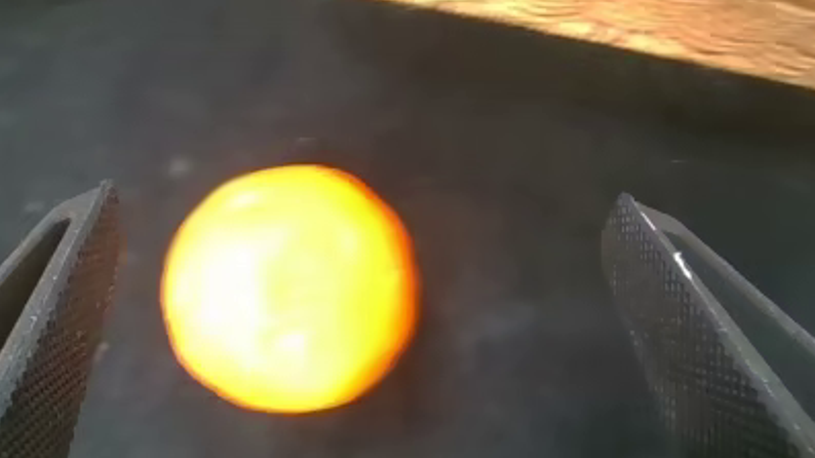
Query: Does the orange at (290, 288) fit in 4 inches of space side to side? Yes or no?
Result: yes
